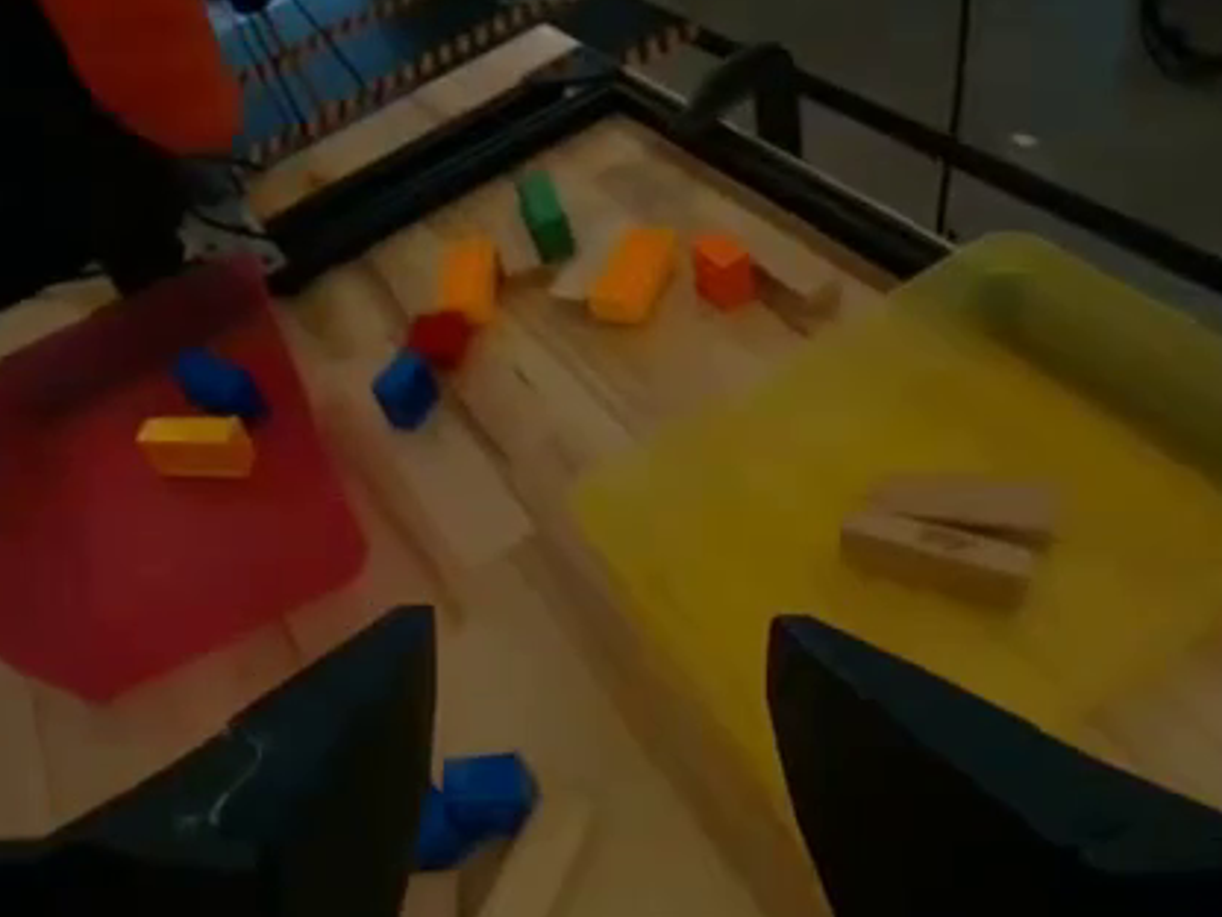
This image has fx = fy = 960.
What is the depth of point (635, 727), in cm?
41.1
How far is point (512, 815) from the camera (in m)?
0.376
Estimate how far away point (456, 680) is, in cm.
44.7
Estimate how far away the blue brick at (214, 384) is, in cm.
58.0
